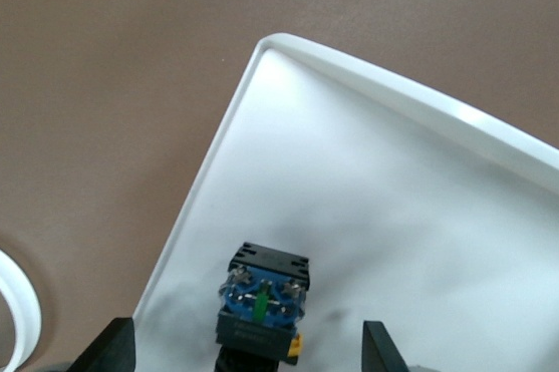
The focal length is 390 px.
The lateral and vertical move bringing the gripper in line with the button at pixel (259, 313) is 3 millimeters right and 7 millimeters up.
